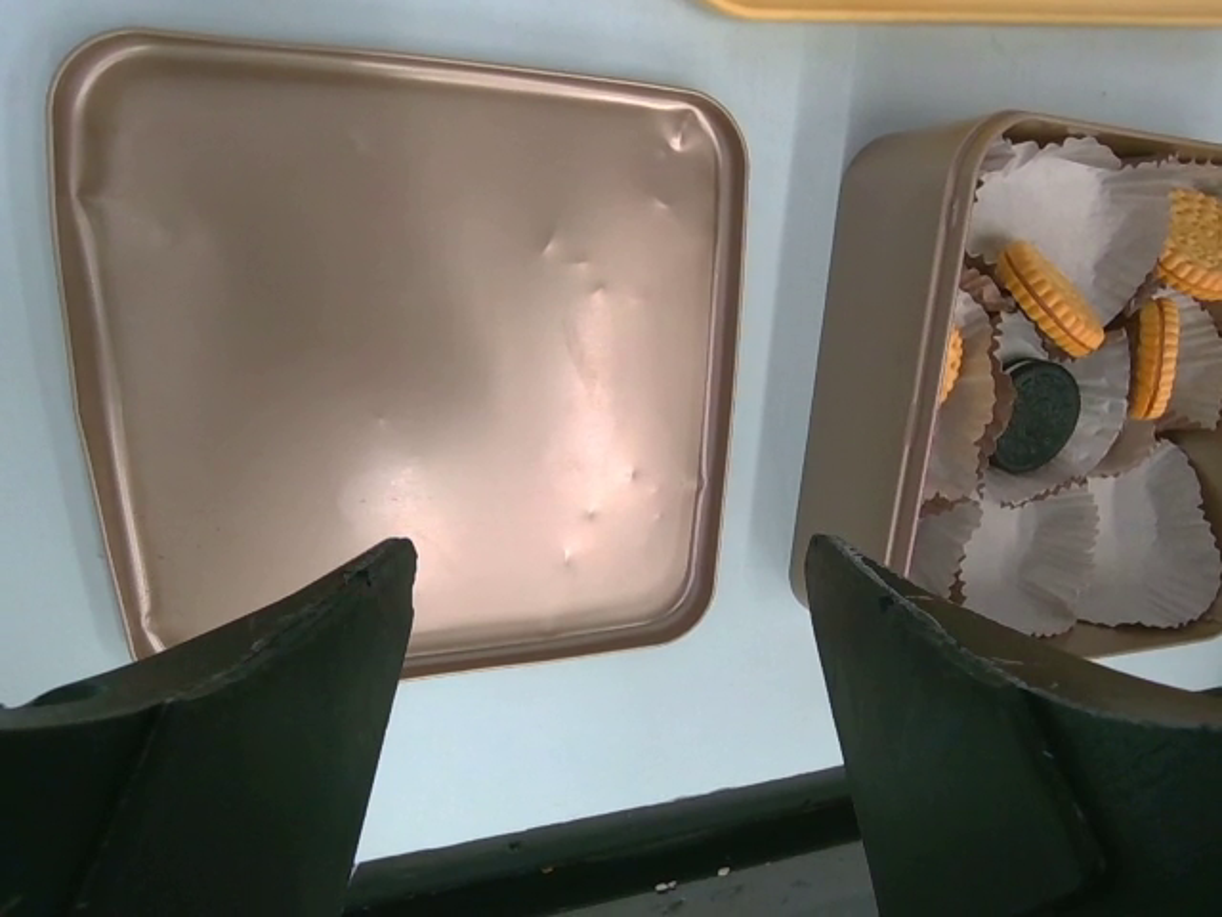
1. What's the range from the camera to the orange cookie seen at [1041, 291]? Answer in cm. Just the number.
25.5
